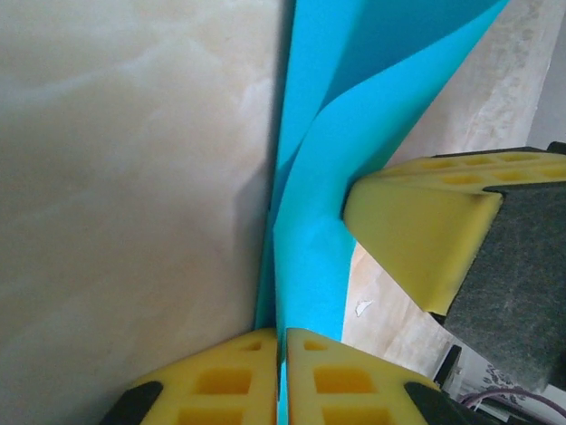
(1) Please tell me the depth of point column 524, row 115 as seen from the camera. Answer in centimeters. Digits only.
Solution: 37
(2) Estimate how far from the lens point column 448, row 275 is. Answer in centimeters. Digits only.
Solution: 9
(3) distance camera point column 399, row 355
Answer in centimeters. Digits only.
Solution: 23
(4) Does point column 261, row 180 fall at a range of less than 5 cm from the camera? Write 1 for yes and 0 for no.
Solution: 0
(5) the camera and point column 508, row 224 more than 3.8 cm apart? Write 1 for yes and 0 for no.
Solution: 1
